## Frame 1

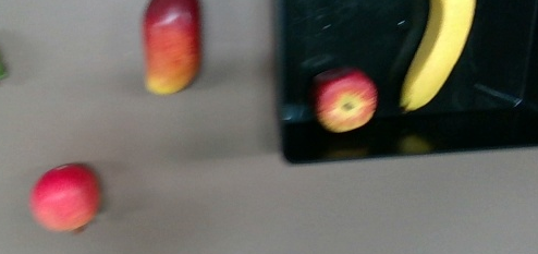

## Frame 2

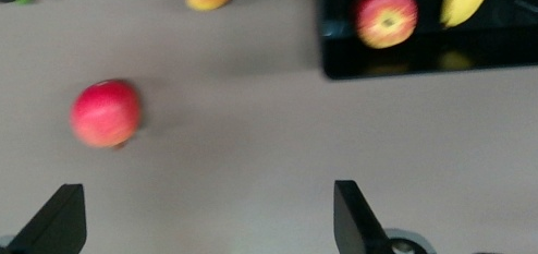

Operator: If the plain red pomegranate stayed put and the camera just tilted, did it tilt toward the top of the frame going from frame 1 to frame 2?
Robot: no
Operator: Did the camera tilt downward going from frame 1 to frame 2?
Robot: yes
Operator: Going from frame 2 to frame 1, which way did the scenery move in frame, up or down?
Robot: down
